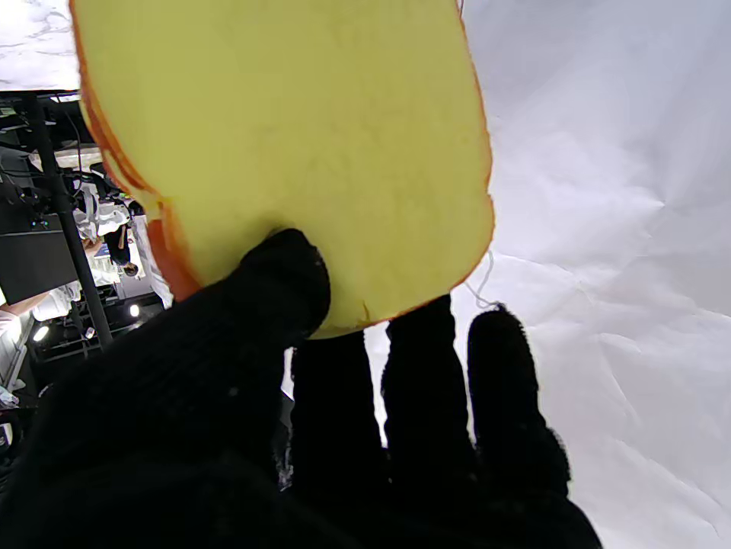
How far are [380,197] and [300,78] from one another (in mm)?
36

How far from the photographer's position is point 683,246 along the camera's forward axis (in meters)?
0.58

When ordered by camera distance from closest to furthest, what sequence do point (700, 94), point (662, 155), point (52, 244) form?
1. point (700, 94)
2. point (662, 155)
3. point (52, 244)

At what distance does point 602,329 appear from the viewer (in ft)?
2.19

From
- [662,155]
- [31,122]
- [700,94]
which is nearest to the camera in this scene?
[700,94]

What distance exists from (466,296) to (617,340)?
10.44 inches

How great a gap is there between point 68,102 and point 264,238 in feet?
4.71

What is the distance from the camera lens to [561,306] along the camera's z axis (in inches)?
28.47

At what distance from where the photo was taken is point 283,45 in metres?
0.11

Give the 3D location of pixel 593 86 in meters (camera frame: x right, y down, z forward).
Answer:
(0.318, -0.261, 0.604)

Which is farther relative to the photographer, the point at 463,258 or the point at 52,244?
the point at 52,244

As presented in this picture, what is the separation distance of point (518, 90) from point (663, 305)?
0.38m

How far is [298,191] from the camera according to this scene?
0.11 metres

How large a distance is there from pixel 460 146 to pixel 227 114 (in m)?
0.06

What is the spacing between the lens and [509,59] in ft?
2.14

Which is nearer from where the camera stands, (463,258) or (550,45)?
(463,258)

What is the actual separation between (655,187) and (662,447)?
35.8 cm

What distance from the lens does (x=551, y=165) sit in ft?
2.17

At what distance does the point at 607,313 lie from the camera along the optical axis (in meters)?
0.67

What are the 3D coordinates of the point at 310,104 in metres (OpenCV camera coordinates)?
(-0.014, -0.044, 0.109)

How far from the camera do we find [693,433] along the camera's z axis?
54.0 centimetres

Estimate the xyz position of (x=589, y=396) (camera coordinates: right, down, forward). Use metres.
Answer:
(0.361, 0.197, 0.678)

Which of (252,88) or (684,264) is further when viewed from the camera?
(684,264)
